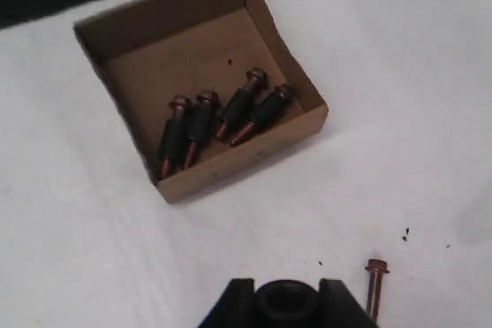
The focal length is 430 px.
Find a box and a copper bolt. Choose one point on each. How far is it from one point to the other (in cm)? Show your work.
Box: at (154, 50), depth ≈ 39.3 cm
Copper bolt: at (375, 267), depth ≈ 36.2 cm
Offset across the image ≈ 27.0 cm
Depth offset = 39.3 - 36.2 = 3.1 cm
Total distance = sqrt(offset across the image^2 + depth offset^2) = sqrt(27.0^2 + 3.1^2) = 27.2 cm
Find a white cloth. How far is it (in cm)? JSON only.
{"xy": [440, 141], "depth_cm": 40.9}
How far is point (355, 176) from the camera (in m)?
0.39
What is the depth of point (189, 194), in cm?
37.4
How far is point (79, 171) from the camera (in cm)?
36.9
